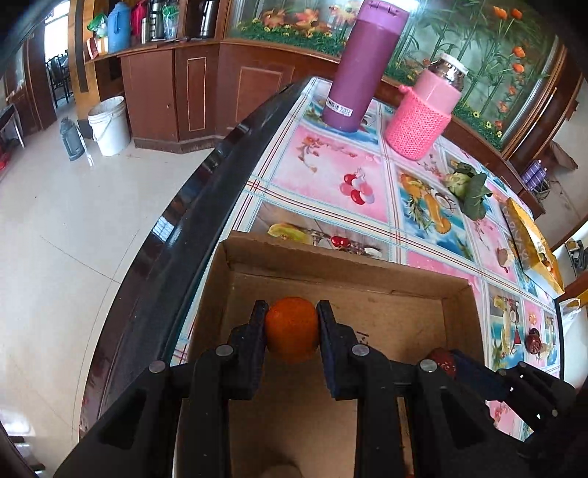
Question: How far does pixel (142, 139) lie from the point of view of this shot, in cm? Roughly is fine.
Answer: 115

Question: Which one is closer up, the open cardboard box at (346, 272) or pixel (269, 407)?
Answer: pixel (269, 407)

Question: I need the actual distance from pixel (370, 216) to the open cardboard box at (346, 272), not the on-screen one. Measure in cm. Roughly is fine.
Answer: 9

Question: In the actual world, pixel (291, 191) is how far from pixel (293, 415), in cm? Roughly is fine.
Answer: 18

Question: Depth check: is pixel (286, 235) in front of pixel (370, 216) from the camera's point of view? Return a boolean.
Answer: true

